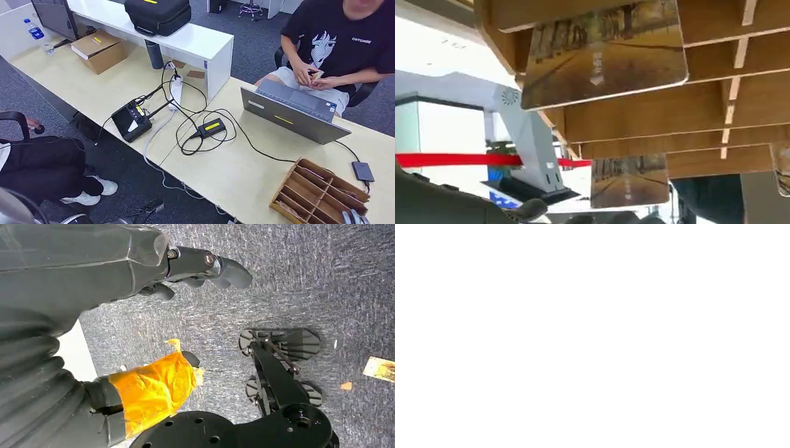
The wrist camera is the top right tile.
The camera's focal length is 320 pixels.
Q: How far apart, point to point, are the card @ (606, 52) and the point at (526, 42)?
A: 2.1 inches.
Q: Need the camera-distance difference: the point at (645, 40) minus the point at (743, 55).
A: -1.4 inches.
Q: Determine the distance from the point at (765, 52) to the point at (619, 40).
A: 3.2 inches.
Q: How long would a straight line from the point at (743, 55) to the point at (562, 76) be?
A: 3.4 inches.
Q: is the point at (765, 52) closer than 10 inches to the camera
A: Yes.
